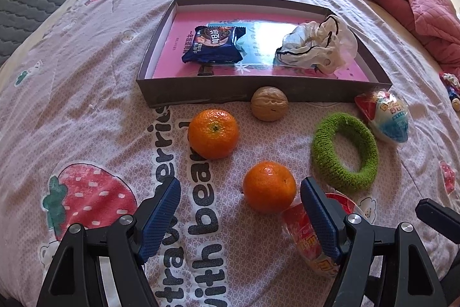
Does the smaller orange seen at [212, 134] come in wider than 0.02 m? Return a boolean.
true
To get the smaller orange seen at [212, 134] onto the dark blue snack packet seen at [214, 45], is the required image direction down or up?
up
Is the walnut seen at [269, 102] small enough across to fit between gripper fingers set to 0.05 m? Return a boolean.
true
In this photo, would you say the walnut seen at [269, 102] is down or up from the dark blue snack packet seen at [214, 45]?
down
